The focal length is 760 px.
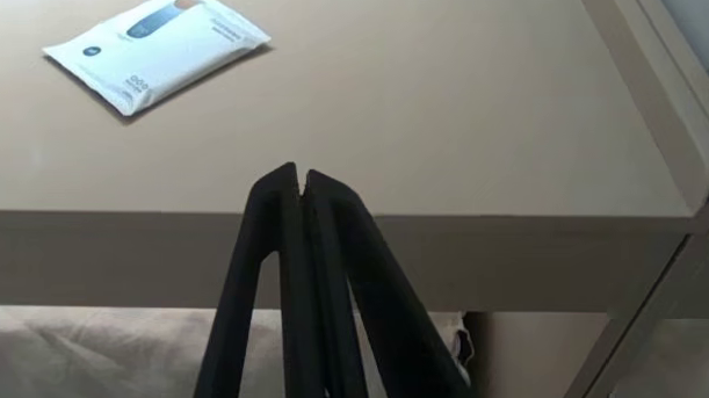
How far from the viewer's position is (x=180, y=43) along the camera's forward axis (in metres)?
0.503

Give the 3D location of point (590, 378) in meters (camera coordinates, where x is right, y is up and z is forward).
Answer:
(0.171, -0.133, 0.587)

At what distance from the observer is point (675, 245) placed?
18.25 inches

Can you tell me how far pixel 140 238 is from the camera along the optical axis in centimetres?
41.5

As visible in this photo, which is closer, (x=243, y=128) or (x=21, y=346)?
(x=243, y=128)

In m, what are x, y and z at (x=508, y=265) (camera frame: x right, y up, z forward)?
(0.087, -0.039, 0.459)

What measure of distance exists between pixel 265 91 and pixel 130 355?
358 millimetres

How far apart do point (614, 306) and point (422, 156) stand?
169 mm

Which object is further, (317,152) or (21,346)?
(21,346)

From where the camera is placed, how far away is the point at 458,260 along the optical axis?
0.451m

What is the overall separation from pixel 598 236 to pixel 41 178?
1.033 feet

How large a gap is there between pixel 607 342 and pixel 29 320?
51.5 centimetres

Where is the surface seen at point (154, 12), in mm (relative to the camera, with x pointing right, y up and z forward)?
(-142, 133, 529)

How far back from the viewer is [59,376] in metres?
0.717

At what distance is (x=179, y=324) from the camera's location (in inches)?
28.34

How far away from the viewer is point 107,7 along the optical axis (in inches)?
21.24

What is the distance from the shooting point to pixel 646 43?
1.666 ft

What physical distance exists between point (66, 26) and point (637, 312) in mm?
434

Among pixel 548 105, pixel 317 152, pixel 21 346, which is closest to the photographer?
pixel 317 152

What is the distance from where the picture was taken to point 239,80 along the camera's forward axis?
49.0 centimetres

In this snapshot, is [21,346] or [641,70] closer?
[641,70]

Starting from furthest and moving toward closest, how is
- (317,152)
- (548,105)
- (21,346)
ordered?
(21,346) → (548,105) → (317,152)

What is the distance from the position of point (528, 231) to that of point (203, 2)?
276mm
